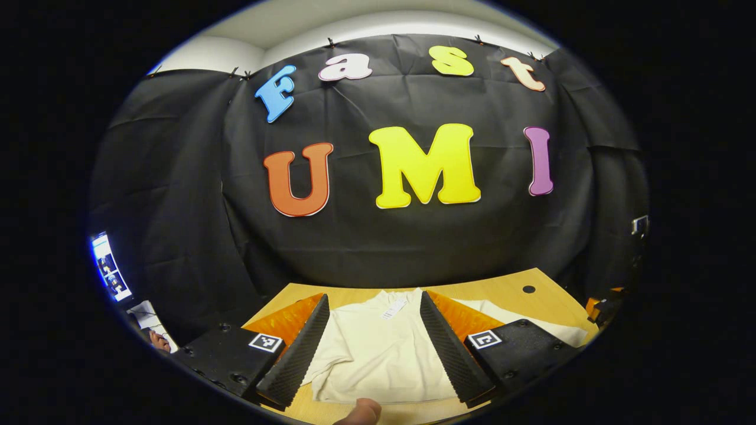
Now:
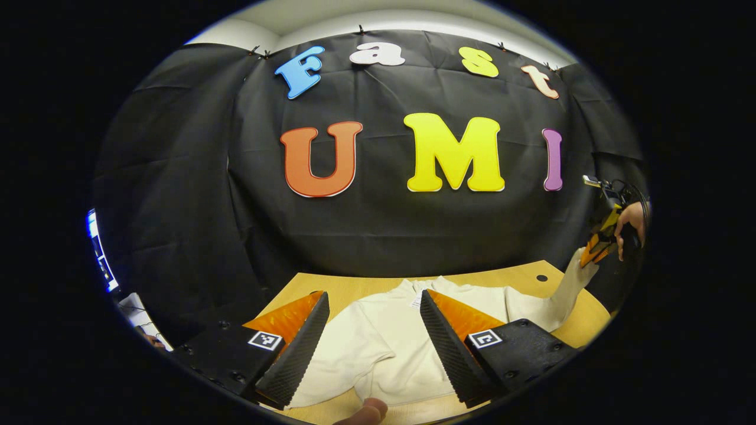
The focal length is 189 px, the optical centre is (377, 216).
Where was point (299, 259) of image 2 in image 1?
[290, 271]
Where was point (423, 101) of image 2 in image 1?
[389, 114]
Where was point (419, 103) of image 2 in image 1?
[385, 116]
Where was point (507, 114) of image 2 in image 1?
[483, 115]
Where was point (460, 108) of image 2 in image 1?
[430, 116]
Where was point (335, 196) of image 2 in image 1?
[314, 215]
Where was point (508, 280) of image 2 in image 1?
[491, 291]
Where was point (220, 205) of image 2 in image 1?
[218, 225]
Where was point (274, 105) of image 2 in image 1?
[256, 129]
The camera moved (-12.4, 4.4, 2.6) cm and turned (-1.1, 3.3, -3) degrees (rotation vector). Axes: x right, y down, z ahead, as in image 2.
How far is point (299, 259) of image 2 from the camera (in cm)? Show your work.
Match in image 1: (290, 271)
Lens distortion: too large to triangulate
Depth by eye ≈ 69.1 cm
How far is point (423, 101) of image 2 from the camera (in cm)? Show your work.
Match in image 1: (389, 114)
Lens distortion: too large to triangulate
Depth by eye ≈ 51.4 cm
